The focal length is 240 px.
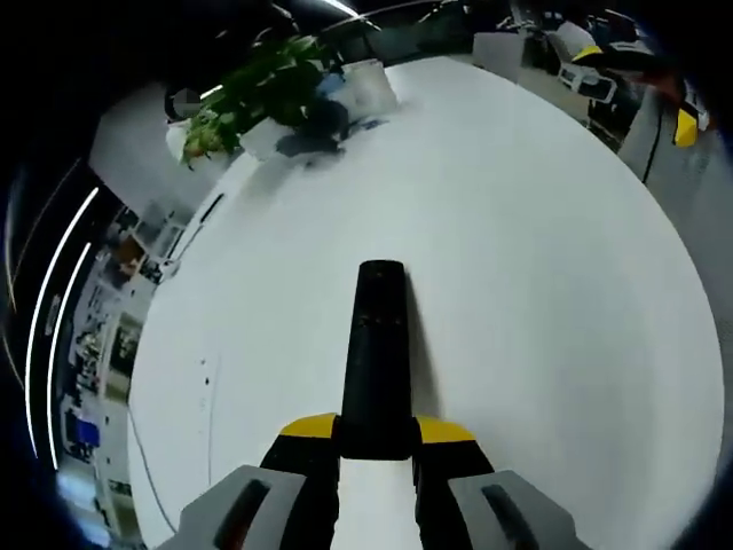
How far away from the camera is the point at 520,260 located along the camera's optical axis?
174 millimetres

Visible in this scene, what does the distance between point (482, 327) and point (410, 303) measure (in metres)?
0.062

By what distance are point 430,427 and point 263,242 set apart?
13.53 inches

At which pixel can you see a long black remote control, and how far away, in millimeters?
(377, 354), 130 millimeters

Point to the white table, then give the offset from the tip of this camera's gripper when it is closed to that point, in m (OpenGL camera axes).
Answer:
[551, 297], offset (0.134, 0.047, -0.026)

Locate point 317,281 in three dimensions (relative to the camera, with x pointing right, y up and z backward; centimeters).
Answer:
(-6.4, 1.3, -24.9)

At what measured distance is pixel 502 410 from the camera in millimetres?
132

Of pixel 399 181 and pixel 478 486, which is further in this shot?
pixel 399 181

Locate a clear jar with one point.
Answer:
[369,86]

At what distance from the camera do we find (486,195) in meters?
0.218

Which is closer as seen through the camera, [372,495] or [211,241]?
[372,495]

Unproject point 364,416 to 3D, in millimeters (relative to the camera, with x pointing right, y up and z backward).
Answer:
(-7, -60, -108)

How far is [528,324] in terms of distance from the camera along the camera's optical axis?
0.150 metres

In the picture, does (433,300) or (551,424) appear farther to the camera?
(433,300)

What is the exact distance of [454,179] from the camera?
24.6 centimetres

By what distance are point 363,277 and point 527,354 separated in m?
0.130

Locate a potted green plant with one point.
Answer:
[258, 92]

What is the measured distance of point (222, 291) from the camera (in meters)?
0.328

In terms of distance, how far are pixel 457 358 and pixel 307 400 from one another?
13.0cm

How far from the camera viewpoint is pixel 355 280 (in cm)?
22.9

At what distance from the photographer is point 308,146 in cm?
34.5
